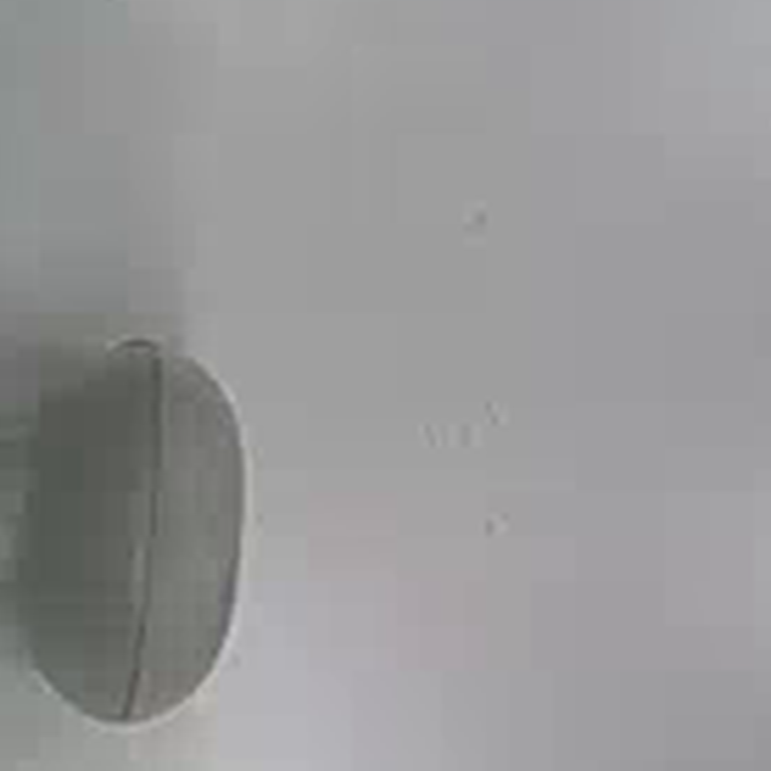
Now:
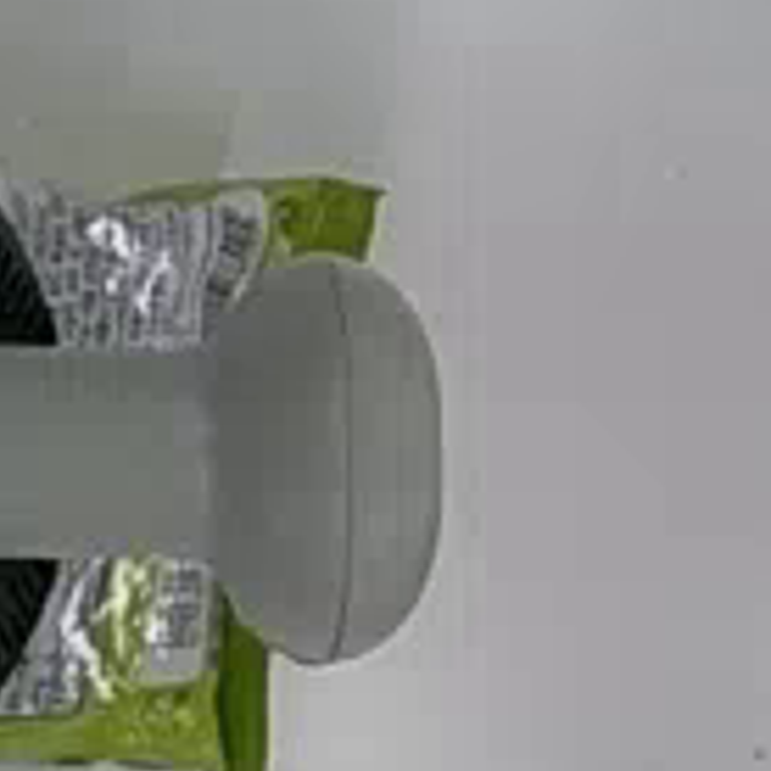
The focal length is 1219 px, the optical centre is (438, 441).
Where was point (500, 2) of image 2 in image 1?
out of view
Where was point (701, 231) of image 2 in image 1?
out of view
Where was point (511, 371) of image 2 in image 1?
out of view
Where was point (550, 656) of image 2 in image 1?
out of view
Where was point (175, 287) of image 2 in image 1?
out of view
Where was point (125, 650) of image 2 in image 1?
out of view
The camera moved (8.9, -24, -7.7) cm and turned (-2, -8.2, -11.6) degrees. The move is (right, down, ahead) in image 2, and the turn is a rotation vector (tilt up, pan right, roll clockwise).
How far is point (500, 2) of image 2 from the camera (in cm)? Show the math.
Match in image 1: out of view, so can't triangulate
Depth ≈ 37.9 cm
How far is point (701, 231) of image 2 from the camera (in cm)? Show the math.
Match in image 1: out of view, so can't triangulate
Depth ≈ 44.7 cm
